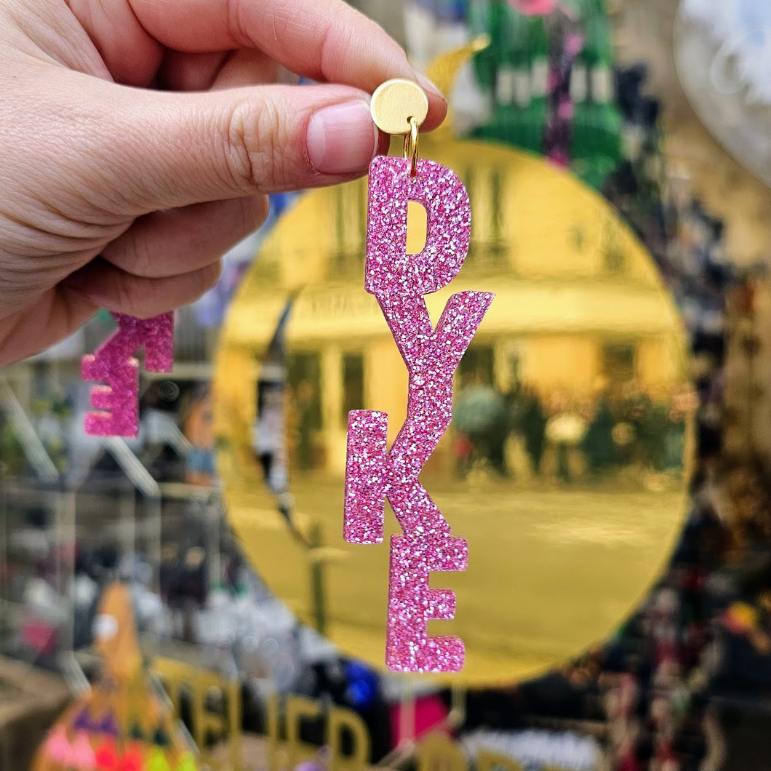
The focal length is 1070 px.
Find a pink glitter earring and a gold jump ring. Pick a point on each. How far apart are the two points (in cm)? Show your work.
Pink glitter earring: at (426, 390), depth ≈ 19.0 cm
Gold jump ring: at (412, 146), depth ≈ 18.8 cm
Offset across the image ≈ 4.3 cm
Depth offset = 19.0 - 18.8 = 0.2 cm
Straight-line distance = sqrt(offset across the image^2 + depth offset^2) = sqrt(4.3^2 + 0.2^2) = 4.3 cm
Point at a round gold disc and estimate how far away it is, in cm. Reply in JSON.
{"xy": [398, 105], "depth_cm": 18.5}
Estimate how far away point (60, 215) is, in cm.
19.6
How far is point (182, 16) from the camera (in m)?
0.210
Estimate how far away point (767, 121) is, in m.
0.282
